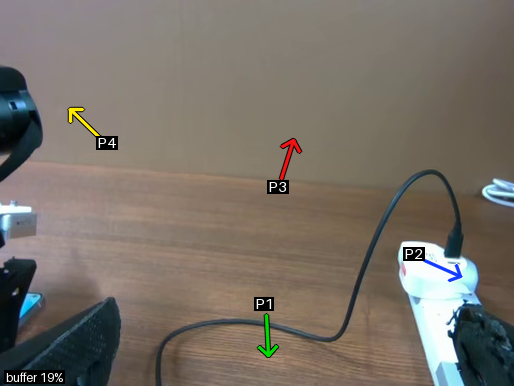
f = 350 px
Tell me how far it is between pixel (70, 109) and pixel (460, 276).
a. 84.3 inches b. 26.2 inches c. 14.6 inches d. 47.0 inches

b. 26.2 inches

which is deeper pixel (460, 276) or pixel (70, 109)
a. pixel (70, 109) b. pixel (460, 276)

a. pixel (70, 109)

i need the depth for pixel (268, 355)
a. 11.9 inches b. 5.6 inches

a. 11.9 inches

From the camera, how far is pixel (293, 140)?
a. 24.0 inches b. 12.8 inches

a. 24.0 inches

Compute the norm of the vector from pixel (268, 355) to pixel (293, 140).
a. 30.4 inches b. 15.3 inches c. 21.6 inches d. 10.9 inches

b. 15.3 inches

